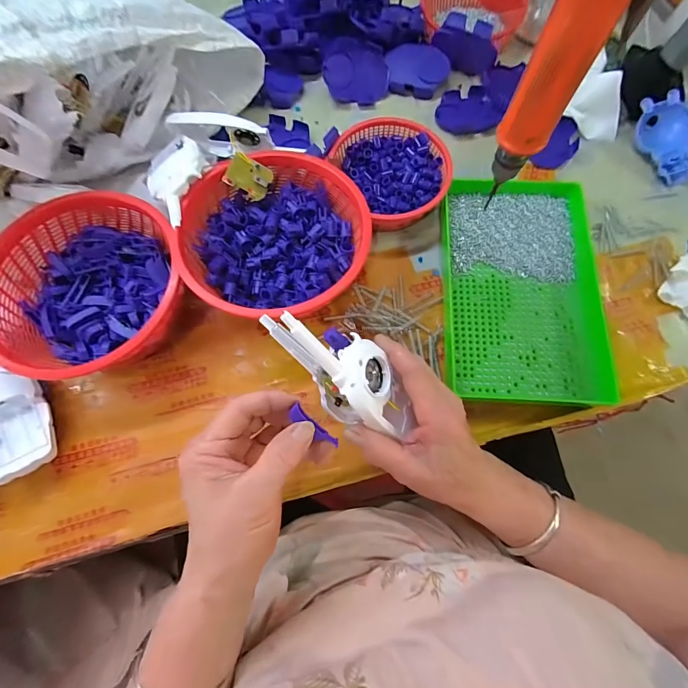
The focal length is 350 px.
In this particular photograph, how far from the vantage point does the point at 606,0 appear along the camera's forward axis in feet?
0.535

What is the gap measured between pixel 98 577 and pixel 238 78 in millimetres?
921

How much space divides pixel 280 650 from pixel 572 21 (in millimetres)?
412

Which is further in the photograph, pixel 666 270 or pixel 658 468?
pixel 658 468

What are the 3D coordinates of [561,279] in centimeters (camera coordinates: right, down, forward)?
(23.3, -6.9, 37.3)

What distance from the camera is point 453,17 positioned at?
1.383ft

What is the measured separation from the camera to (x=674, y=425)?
1.109 metres

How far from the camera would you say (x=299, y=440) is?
232mm

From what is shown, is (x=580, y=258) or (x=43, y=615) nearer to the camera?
(x=580, y=258)

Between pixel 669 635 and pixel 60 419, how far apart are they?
53.9cm

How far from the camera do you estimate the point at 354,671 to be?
0.202 metres

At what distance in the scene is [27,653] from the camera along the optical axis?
0.488 meters

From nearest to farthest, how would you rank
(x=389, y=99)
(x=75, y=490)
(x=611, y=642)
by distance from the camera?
(x=611, y=642) < (x=75, y=490) < (x=389, y=99)

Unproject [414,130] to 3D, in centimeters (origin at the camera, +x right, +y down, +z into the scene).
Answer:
(8.1, -24.4, 39.9)

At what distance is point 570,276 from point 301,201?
29.9cm

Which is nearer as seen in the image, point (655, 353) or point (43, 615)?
point (655, 353)

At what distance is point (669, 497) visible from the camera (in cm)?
116.3

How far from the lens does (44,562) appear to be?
304 mm

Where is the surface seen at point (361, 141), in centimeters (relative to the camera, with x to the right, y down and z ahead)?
(2.0, -23.8, 41.0)

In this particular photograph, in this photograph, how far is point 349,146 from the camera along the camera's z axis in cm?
40.9

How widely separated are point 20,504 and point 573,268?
0.596 m

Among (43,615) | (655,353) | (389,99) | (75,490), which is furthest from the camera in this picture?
(43,615)

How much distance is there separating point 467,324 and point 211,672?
1.123 feet
